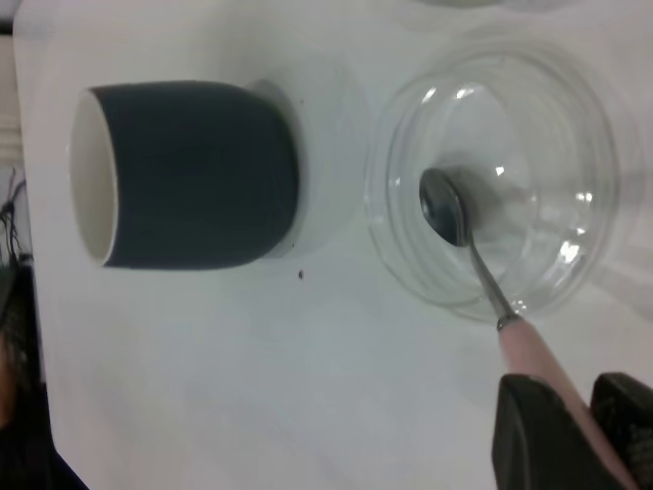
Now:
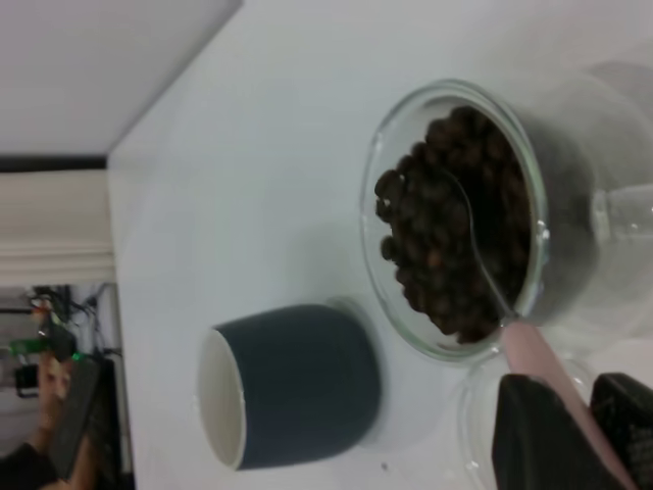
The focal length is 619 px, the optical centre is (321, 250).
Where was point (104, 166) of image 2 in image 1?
[10, 30]
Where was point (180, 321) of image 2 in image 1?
hidden
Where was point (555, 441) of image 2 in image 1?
on the gripper
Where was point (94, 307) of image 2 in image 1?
[11, 213]
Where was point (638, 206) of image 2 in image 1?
out of view
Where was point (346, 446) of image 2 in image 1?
[254, 250]
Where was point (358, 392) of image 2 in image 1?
[269, 179]
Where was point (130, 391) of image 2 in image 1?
[39, 281]
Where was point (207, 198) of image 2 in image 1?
[112, 20]
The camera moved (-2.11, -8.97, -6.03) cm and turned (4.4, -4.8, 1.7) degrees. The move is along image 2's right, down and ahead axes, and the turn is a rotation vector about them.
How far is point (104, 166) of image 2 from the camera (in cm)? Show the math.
Same point in image 1: (10, 30)
Lens distortion: small
With the camera's turn undone = (10, 30) rotated by (-4.4, 4.8, -1.7) degrees = (73, 97)
Disparity in y = 97 - 166 = -69 px
Pixels from centre = 97 - 250 = -153 px
Depth = (focal length * move down - pixels from centre * move ahead) / disparity = (619 * (-8.97) - (-153) * (-6.03)) / (-69) = (-5552.43 - 922.59) / (-69) = -6475.02 / (-69) = 93.8 cm
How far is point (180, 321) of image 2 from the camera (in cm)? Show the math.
Same point in image 1: hidden, so can't triangulate
Depth ~ 68.2 cm
